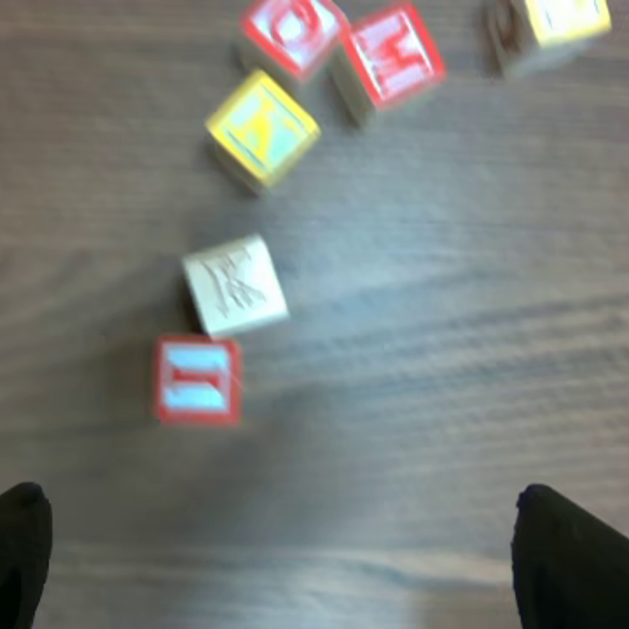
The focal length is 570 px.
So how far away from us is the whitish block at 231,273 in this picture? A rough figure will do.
around 205 mm
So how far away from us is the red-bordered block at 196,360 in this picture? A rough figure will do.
around 203 mm
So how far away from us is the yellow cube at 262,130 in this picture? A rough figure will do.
around 204 mm
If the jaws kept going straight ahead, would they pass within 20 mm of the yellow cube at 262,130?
no
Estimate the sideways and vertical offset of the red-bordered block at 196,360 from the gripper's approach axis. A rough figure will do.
27 mm to the left / 32 mm down
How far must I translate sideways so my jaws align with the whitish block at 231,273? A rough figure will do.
15 mm to the left
